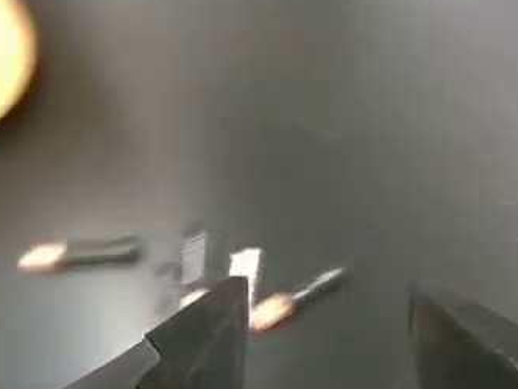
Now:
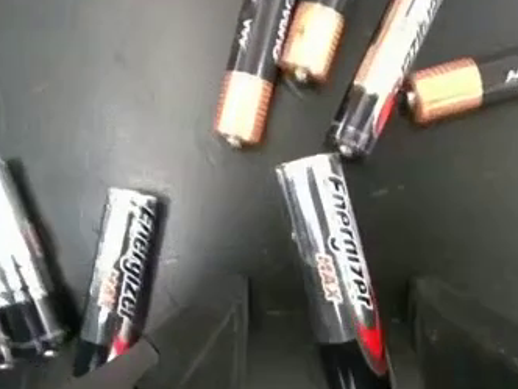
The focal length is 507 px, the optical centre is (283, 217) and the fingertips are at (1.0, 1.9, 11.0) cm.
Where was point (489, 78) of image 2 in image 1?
[286, 300]
